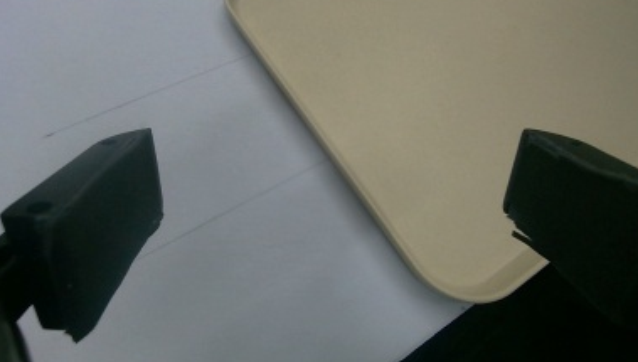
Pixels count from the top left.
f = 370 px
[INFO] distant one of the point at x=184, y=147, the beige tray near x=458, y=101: The beige tray near x=458, y=101
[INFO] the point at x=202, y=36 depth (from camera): 24cm
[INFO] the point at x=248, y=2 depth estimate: 26cm
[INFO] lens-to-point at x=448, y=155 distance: 22cm
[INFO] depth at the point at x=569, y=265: 8cm
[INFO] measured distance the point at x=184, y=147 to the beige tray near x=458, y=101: 17cm
